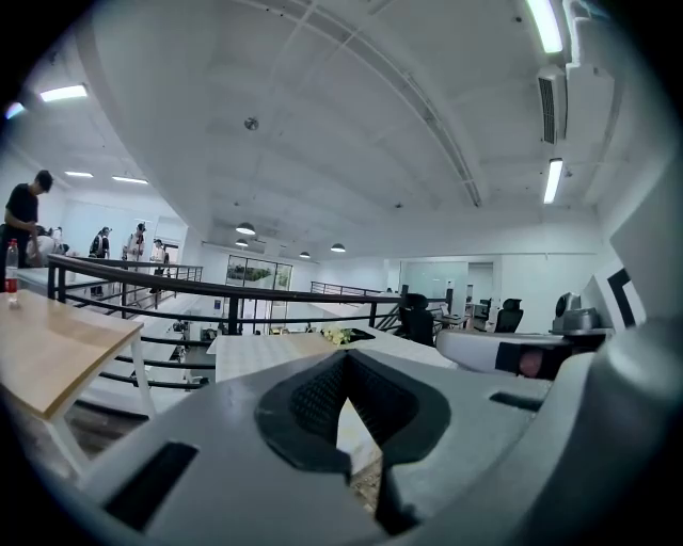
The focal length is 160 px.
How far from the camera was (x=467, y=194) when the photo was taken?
117.78 inches

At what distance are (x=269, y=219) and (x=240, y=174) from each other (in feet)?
8.96

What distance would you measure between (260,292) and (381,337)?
96.3 centimetres

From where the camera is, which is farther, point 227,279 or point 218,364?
point 227,279

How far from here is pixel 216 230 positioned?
5740 mm

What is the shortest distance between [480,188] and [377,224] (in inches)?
142.43

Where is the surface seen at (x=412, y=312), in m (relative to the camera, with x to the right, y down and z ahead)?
(0.726, 0.437, 1.575)

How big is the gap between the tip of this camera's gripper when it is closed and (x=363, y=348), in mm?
934

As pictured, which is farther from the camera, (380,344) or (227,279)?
(227,279)

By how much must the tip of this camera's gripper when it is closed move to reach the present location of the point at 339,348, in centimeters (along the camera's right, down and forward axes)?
(-2.3, 40.0, 78.4)

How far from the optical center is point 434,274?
5.70 meters

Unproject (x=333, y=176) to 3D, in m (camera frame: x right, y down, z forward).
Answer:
(-0.220, -2.310, 3.606)

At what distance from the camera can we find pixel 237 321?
99.1 cm

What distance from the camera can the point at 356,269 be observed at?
6.38 m

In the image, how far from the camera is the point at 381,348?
95.9 centimetres

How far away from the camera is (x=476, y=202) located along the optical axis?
315.2 cm

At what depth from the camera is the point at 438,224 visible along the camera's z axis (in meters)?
4.14

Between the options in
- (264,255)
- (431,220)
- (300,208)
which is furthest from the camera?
(264,255)

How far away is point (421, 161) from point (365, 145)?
3.793 ft

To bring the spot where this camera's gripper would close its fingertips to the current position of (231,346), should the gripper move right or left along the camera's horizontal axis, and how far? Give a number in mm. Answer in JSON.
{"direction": "left", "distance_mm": 558}

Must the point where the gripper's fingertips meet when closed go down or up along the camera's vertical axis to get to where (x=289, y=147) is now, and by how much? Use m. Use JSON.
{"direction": "up", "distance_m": 2.561}

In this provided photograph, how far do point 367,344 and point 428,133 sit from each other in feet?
10.43

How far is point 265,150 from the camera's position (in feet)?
9.10

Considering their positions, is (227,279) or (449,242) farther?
(227,279)

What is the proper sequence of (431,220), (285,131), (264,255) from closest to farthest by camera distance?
(285,131) < (431,220) < (264,255)

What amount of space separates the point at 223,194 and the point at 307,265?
4.45m

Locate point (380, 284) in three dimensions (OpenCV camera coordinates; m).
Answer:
(1.331, 0.463, 5.579)
